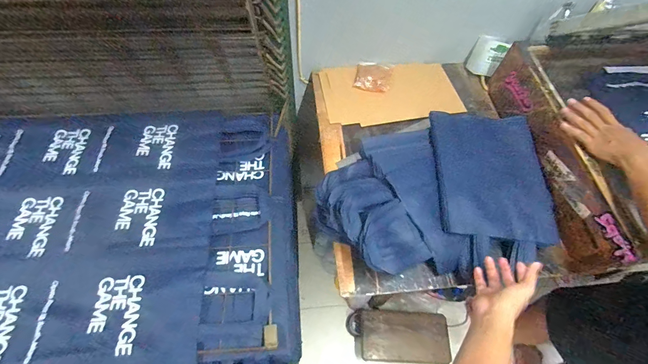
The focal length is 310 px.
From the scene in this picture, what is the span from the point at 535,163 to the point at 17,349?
1.15 m

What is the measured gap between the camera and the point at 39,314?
0.61 meters

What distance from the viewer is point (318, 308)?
131.9 centimetres

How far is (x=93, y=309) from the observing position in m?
0.62

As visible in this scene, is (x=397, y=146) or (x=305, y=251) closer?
(x=397, y=146)

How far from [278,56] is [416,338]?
1.12 metres

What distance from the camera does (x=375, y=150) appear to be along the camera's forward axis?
76.6 cm

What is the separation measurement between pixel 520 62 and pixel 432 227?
54.5 cm

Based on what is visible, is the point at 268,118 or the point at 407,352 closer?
the point at 268,118

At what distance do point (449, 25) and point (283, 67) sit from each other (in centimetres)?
60.8

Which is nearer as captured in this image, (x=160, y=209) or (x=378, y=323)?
(x=160, y=209)

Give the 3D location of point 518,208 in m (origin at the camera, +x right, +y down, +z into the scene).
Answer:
(0.416, 0.057, 0.666)

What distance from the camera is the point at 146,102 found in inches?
33.09

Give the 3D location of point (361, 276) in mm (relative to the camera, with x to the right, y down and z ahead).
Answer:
(82, 207, 679)

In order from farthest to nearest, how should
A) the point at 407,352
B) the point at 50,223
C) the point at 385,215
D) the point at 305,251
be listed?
the point at 305,251, the point at 407,352, the point at 50,223, the point at 385,215

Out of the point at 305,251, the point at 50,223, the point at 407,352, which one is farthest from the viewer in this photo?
the point at 305,251

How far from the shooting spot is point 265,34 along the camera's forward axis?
0.67 metres

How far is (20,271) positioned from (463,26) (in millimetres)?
1360

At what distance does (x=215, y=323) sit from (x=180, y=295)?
97 mm

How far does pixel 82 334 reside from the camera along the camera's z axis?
59.8 cm

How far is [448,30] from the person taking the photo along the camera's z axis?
3.432 ft

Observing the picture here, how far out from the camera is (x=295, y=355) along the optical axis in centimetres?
106.7

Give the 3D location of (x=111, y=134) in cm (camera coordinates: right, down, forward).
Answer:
(-57.8, -13.1, 84.7)
